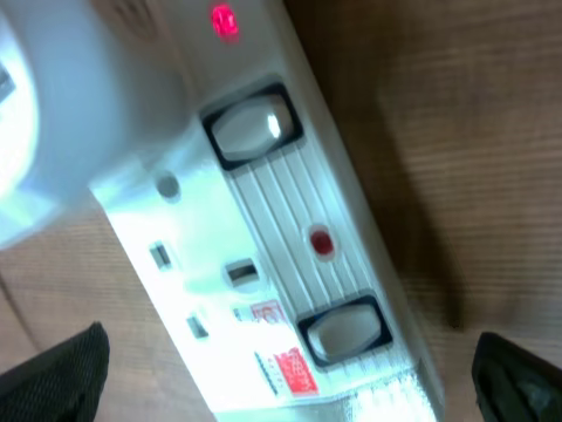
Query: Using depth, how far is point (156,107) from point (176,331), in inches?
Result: 2.7 in
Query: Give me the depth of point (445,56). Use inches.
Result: 3.3 in
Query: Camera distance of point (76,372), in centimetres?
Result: 8.2 cm
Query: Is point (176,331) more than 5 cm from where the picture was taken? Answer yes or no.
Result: yes
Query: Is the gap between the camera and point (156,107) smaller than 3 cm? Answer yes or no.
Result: no
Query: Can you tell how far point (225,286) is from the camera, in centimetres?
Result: 9.9 cm
